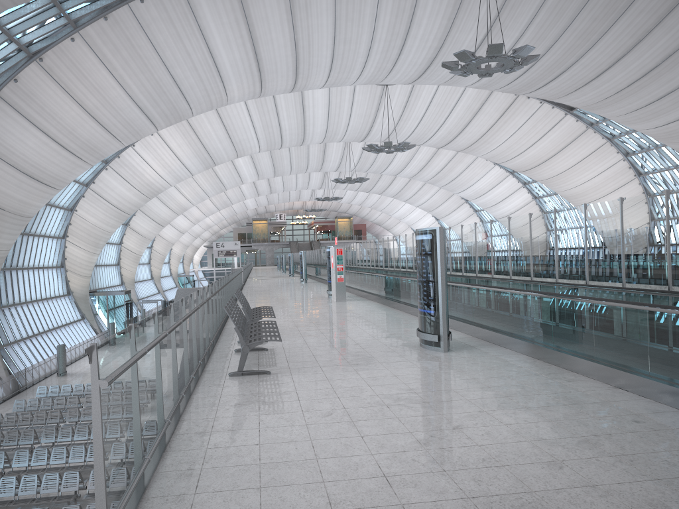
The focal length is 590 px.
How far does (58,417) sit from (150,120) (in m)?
15.6

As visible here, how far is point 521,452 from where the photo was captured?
14.2 ft

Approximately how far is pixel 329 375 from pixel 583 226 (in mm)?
5131

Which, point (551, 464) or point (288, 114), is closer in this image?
point (551, 464)

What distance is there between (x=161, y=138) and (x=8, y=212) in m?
16.0

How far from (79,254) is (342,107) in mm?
23850

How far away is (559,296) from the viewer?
747cm

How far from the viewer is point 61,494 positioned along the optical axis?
15739mm

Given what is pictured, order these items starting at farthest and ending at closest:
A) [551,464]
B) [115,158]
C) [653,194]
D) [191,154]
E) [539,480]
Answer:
1. [191,154]
2. [115,158]
3. [653,194]
4. [551,464]
5. [539,480]

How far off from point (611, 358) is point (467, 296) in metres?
4.46

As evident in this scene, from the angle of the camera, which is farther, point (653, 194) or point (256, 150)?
point (256, 150)

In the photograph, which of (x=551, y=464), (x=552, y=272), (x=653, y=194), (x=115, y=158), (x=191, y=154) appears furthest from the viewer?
(x=191, y=154)

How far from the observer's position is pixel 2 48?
22844 millimetres

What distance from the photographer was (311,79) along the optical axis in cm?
3301

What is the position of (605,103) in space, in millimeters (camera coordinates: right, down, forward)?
(16344, -9284, 36191)

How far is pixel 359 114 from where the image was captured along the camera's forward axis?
155ft

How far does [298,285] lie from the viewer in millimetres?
31380

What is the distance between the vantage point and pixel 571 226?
10024mm

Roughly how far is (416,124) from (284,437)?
46.6m

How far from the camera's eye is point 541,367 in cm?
740

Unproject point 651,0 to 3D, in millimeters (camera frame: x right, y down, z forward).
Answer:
(14859, -12111, 28006)

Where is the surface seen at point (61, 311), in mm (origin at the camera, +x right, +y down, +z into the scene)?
(-20913, 4273, 44315)

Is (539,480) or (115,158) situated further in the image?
(115,158)
